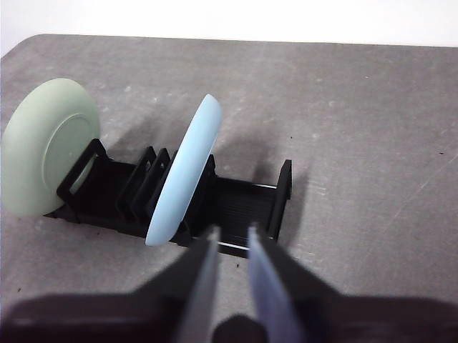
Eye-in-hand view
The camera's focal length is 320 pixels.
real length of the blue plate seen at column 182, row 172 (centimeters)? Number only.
17.2
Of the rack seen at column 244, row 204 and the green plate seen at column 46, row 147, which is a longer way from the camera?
rack
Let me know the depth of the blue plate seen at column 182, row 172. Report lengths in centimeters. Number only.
30.6
